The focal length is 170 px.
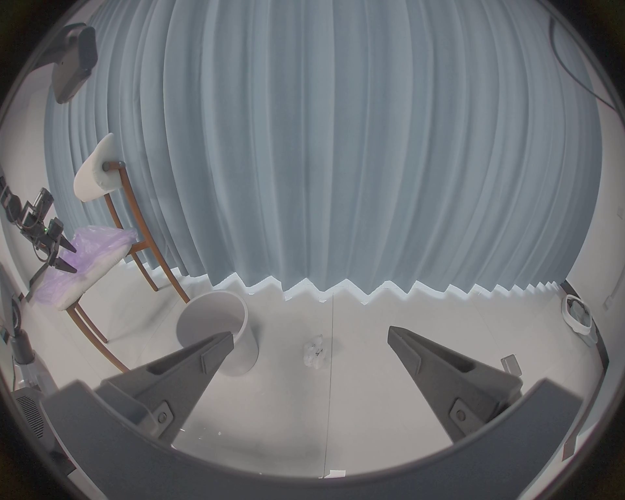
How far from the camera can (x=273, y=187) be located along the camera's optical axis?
0.520 metres

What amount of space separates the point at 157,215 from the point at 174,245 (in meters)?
0.184

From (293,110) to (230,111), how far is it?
214 millimetres

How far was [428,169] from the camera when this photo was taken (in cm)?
45.2

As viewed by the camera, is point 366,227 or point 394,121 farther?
point 366,227

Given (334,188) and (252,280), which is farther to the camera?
(252,280)

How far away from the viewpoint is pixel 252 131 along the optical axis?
49.7 centimetres

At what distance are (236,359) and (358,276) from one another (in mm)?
580

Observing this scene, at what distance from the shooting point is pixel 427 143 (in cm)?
40.4

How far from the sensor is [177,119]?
38.8 centimetres

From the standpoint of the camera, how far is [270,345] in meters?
0.559

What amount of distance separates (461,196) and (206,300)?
36.19 inches

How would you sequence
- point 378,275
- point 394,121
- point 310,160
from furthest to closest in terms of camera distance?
point 378,275 → point 310,160 → point 394,121

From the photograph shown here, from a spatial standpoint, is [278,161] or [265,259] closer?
[278,161]

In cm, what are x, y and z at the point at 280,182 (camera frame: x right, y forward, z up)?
(-10.2, 52.1, 21.8)

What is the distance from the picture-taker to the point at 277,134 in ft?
1.428

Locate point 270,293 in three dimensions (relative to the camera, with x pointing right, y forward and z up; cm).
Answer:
(-19.8, 77.5, -20.4)

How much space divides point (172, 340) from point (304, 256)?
2.339 feet

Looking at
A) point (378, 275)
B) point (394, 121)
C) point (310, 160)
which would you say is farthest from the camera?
point (378, 275)

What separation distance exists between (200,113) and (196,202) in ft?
1.124

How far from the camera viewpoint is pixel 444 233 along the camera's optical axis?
21.01 inches

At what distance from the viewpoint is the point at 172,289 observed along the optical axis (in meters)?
0.787

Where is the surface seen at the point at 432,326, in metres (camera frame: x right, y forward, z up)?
(0.486, 0.559, -0.307)
